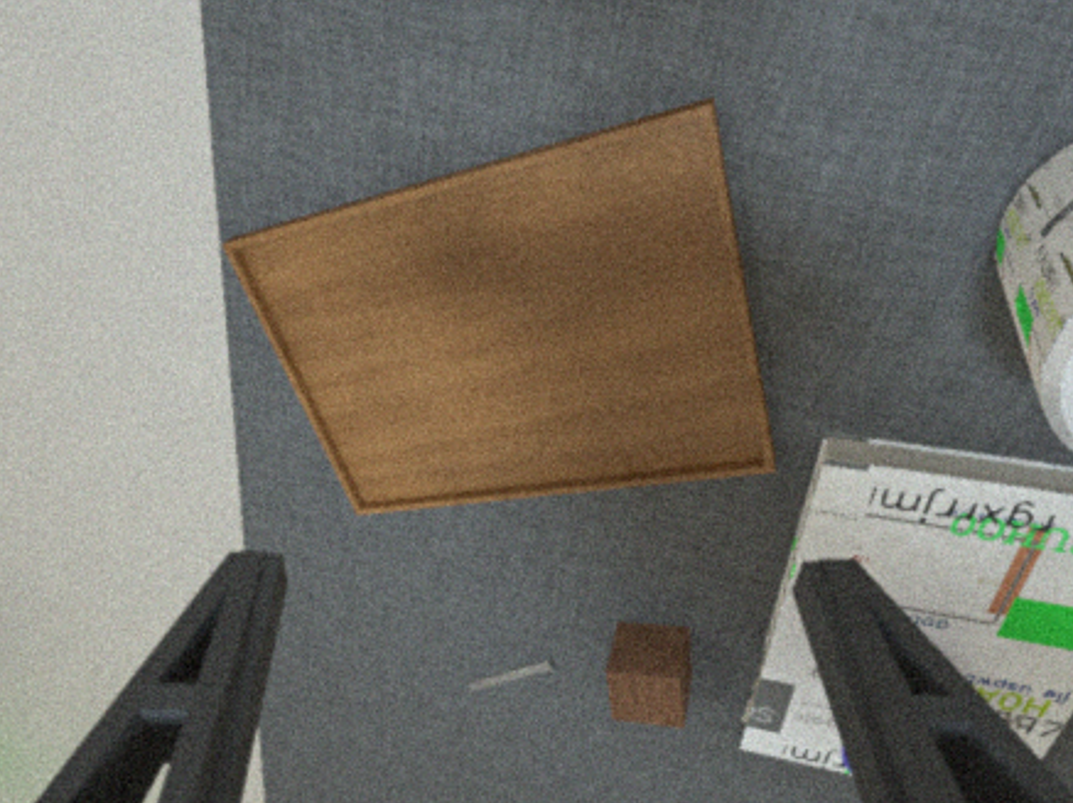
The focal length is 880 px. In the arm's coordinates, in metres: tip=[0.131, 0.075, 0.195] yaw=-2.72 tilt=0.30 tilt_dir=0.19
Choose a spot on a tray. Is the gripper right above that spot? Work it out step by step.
Tray: at (524, 322)
Going straight down, the gripper lands at: (735, 43)
Gap right in the picture ≈ -0.073 m
Gap up in the picture ≈ -0.121 m
Picture right, in the arm's axes = (cos(yaw), sin(yaw)) = (cos(-2.72), sin(-2.72)) = (-0.912, -0.409)
Picture up, in the arm's axes = (-sin(yaw), cos(yaw)) = (0.409, -0.912)
Move = gap right · picture right + gap up · picture up = -0.073 · (-0.912, -0.409) + (-0.121) · (0.409, -0.912) = (0.017, 0.140) m
New position = tip + move = (0.131, 0.075) + (0.017, 0.140) = (0.148, 0.215) m
Length of the move = √(0.017² + 0.140²) = 0.141 m
Lined up (within 0.02 m)? 0.141 ≥ 0.02, so no
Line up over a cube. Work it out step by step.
Cube: at (649, 674)
Going straight down, the gripper lands at: (735, 43)
Gap right in the picture ≈ 0.015 m (measured parallel to the ground, though from here the point appears left of the landing spot)
Gap up in the picture ≈ -0.299 m
Picture right, in the arm's axes = (cos(yaw), sin(yaw)) = (cos(-2.72), sin(-2.72)) = (-0.912, -0.409)
Picture up, in the arm's axes = (-sin(yaw), cos(yaw)) = (0.409, -0.912)
Move = gap right · picture right + gap up · picture up = 0.015 · (-0.912, -0.409) + (-0.299) · (0.409, -0.912) = (-0.136, 0.267) m
New position = tip + move = (0.131, 0.075) + (-0.136, 0.267) = (-0.005, 0.342) m
Length of the move = √((-0.136)² + 0.267²) = 0.300 m
Lined up to begin with (within 0.02 m)? 0.300 ≥ 0.02, so no
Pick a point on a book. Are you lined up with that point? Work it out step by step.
Book: at (973, 578)
Going straight down, the gripper lands at: (735, 43)
Gap right in the picture ≈ 0.147 m
Gap up in the picture ≈ -0.204 m
Picture right, in the arm's axes = (cos(yaw), sin(yaw)) = (cos(-2.72), sin(-2.72)) = (-0.912, -0.409)
Picture up, in the arm's axes = (-sin(yaw), cos(yaw)) = (0.409, -0.912)
Move = gap right · picture right + gap up · picture up = 0.147 · (-0.912, -0.409) + (-0.204) · (0.409, -0.912) = (-0.217, 0.126) m
New position = tip + move = (0.131, 0.075) + (-0.217, 0.126) = (-0.086, 0.201) m
Length of the move = √((-0.217)² + 0.126²) = 0.251 m
Lined up (within 0.02 m)? 0.251 ≥ 0.02, so no
